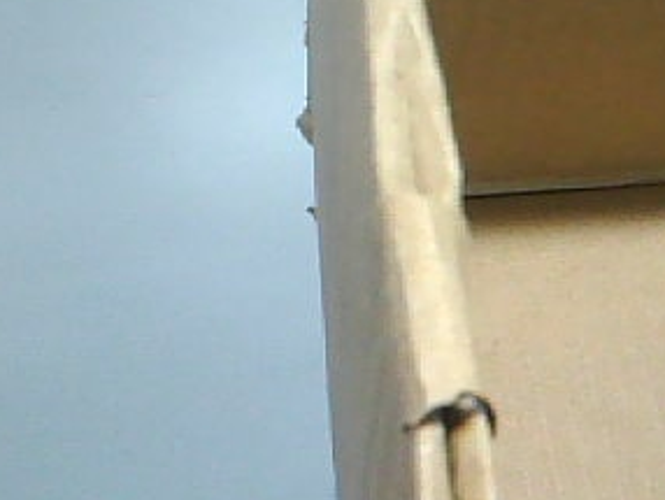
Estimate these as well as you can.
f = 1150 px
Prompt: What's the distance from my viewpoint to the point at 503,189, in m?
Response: About 0.36 m.

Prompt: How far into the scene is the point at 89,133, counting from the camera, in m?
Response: About 1.42 m from the camera.

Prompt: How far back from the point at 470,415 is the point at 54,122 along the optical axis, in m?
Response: Just about 1.32 m.

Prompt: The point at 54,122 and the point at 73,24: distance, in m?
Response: Around 0.15 m.

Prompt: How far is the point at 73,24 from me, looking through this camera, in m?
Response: It's about 1.51 m away.

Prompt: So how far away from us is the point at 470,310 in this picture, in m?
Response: The depth is 0.36 m.

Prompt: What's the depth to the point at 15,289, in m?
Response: It's 1.31 m away.

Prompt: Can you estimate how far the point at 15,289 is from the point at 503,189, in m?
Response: It's about 1.03 m.

